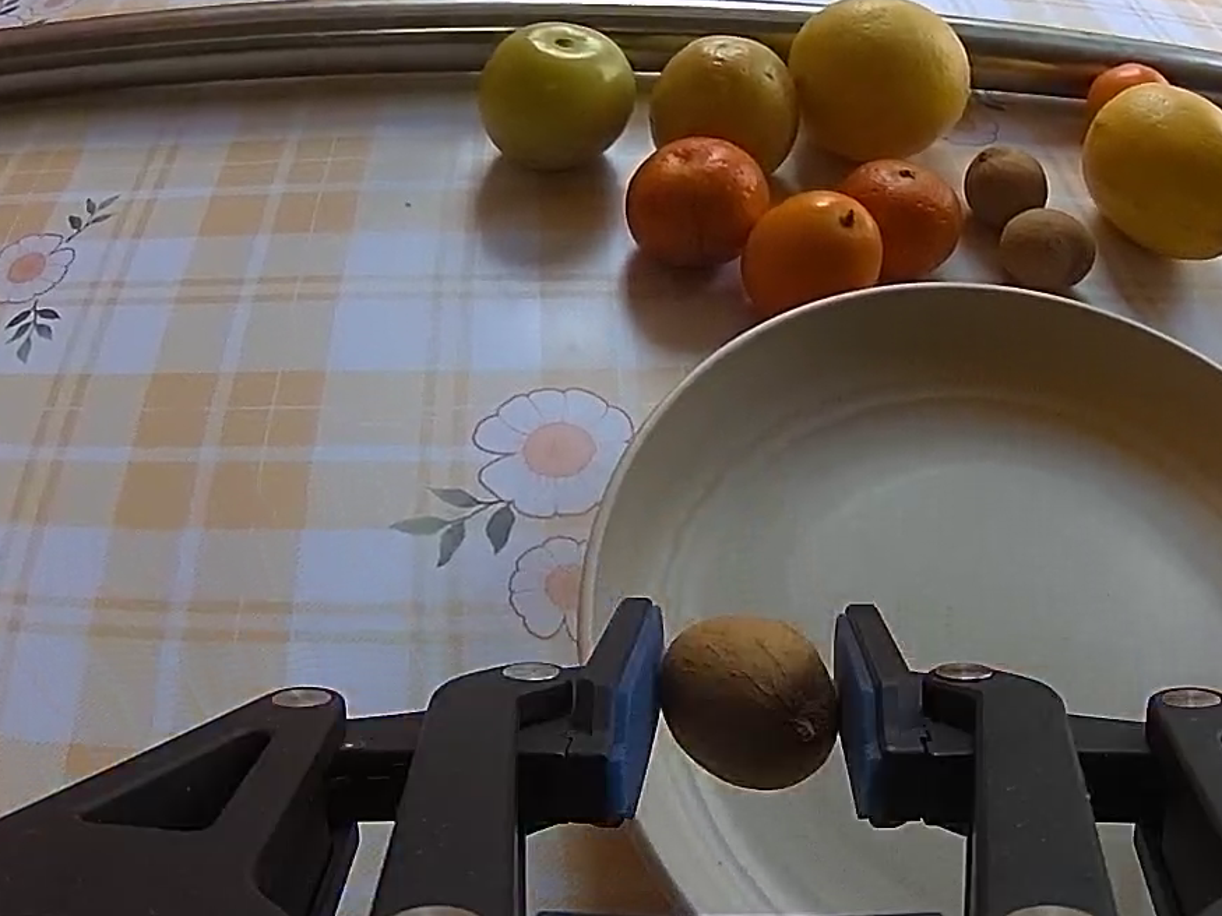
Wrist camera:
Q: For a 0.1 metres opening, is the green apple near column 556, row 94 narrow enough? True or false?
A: True
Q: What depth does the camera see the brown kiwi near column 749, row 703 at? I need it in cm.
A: Somewhere near 13.1 centimetres.
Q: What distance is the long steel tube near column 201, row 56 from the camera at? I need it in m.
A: Somewhere near 0.316 metres.
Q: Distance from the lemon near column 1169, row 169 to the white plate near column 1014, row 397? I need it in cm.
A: Roughly 10.2 centimetres in a straight line.
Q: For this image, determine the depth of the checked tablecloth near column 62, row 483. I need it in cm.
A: 21.6 centimetres, roughly.
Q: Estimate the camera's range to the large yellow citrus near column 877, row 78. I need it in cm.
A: Roughly 31.4 centimetres from the viewpoint.
